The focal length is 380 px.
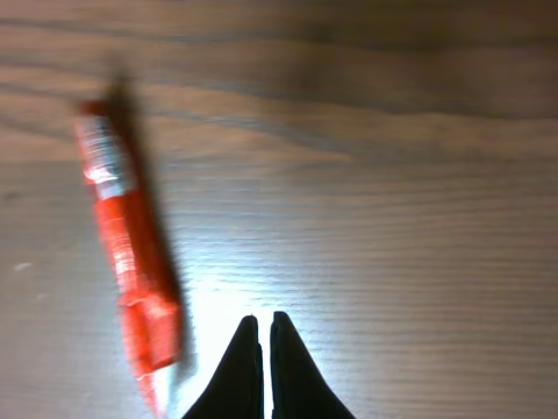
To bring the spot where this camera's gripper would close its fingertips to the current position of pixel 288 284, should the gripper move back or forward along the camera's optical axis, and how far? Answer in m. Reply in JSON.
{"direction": "forward", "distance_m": 0.086}

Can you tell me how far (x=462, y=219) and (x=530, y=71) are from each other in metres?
0.067

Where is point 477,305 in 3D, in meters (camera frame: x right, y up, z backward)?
(0.092, -0.045, -0.181)

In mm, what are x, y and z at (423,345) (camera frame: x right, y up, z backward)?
(69, -65, -185)

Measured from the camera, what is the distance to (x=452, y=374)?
0.188 m

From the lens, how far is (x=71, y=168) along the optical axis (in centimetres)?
17.1

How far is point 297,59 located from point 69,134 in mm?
109

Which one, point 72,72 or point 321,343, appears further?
point 321,343

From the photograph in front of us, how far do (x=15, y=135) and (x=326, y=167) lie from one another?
14.5 cm

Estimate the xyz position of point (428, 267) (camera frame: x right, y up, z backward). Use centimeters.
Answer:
(6.9, -2.7, -17.8)

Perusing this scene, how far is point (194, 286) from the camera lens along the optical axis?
7.13 inches

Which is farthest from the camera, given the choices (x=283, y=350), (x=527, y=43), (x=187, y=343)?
(x=187, y=343)

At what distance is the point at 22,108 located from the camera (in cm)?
16.6

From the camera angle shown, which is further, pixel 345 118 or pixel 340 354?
pixel 340 354

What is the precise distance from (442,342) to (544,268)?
5.7cm

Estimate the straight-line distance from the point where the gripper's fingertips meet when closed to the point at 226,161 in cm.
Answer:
9.6

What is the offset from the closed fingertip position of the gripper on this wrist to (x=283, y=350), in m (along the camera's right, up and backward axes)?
(0.007, 0.007, 0.022)

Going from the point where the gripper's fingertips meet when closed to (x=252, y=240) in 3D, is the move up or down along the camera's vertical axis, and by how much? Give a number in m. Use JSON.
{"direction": "up", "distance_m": 0.020}

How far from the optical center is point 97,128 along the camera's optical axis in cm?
16.8

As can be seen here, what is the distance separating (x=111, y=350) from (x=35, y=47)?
0.490ft

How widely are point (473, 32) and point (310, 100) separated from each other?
0.072 metres

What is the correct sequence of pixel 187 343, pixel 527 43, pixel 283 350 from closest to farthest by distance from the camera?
pixel 283 350, pixel 527 43, pixel 187 343

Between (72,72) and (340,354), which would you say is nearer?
(72,72)

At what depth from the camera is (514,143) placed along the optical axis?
0.550 ft

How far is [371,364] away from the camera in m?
0.187

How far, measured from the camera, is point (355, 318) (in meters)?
0.183

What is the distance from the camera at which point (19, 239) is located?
0.178 meters
